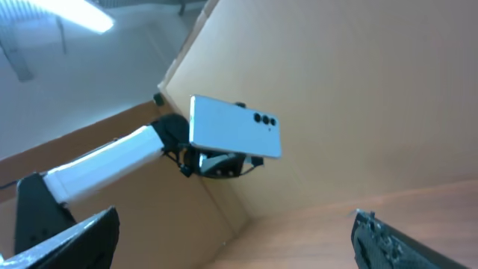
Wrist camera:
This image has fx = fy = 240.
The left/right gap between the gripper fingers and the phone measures 8 mm left.
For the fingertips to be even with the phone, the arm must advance 229 mm.
